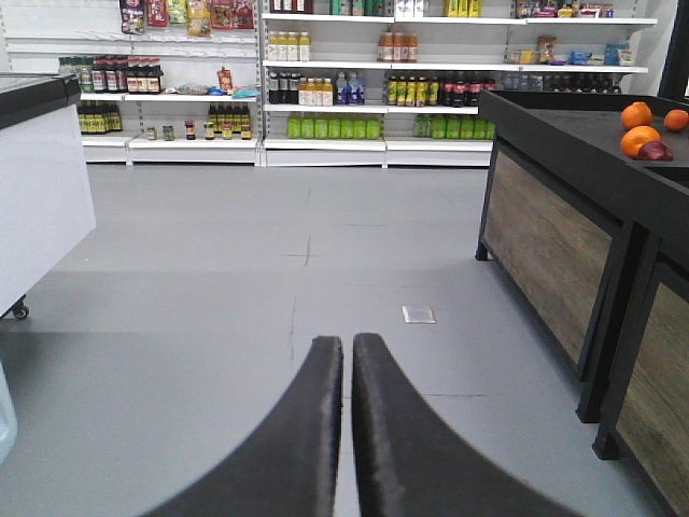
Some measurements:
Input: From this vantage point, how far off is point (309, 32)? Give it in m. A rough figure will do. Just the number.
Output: 3.93
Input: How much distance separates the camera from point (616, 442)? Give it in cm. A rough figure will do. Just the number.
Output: 132
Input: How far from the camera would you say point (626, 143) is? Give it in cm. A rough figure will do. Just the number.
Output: 143
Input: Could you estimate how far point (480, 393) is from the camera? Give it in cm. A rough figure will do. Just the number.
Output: 160
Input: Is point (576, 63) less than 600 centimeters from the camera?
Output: Yes
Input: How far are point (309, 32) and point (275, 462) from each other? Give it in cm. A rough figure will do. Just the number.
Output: 417
